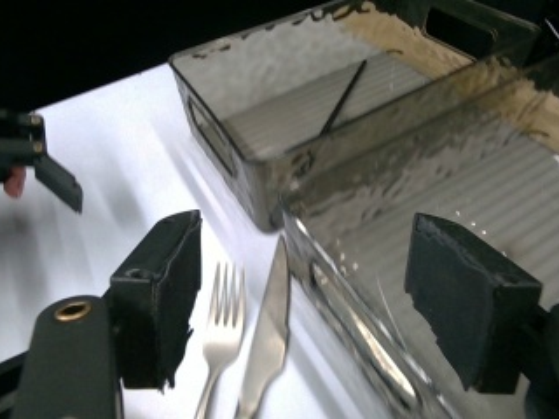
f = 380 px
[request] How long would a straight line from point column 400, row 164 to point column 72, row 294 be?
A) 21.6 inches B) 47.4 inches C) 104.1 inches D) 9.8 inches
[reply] D
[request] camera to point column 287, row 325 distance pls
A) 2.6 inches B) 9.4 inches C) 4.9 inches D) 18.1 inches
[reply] B
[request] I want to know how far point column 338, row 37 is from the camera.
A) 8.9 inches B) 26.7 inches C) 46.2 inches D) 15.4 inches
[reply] D
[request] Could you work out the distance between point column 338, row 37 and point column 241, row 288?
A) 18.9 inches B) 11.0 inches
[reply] B
